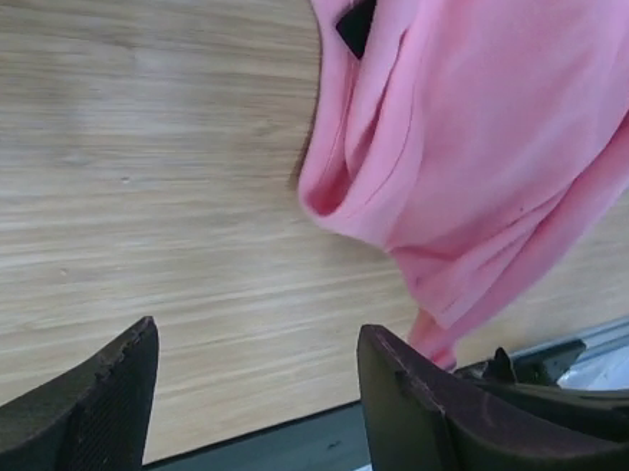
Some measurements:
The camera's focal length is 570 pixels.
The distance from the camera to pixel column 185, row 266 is 23 centimetres.
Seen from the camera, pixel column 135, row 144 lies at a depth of 18 centimetres.
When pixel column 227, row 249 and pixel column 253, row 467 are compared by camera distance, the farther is pixel column 253, row 467.
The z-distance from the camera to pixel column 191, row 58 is 18 centimetres.
